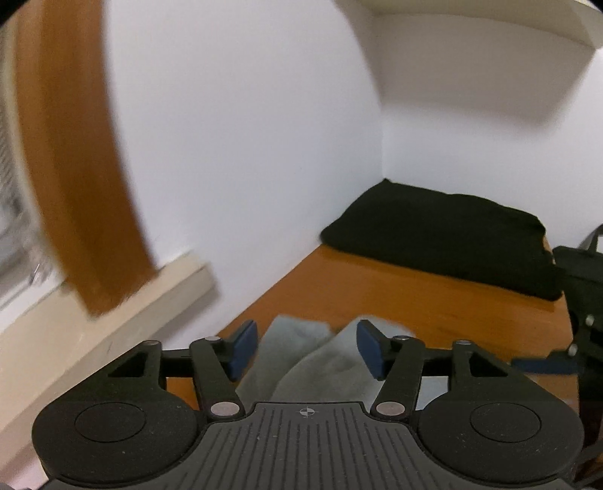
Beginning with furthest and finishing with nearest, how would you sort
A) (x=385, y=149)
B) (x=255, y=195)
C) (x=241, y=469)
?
1. (x=385, y=149)
2. (x=255, y=195)
3. (x=241, y=469)

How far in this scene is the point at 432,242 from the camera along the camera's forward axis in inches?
15.43

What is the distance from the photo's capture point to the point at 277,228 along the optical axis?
379mm

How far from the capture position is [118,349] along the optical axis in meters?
0.167

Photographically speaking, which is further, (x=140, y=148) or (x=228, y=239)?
(x=228, y=239)

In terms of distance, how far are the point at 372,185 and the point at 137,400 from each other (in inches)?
25.03

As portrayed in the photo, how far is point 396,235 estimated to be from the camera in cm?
41.6

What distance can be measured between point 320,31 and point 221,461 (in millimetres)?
492

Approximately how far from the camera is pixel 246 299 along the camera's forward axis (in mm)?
350

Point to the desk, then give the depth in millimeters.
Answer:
[415,302], 310 millimeters

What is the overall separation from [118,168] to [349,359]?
0.825 ft

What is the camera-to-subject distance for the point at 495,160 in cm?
51.5

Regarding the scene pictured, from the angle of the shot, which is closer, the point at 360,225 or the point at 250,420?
the point at 250,420

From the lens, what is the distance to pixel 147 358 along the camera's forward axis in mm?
85

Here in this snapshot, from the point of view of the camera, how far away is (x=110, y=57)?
0.135m

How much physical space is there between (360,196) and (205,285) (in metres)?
0.386

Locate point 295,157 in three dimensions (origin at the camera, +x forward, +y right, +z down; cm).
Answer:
(37.4, -1.6, -14.1)

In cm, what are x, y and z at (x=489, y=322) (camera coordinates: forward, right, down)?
(26.5, 20.5, 7.1)
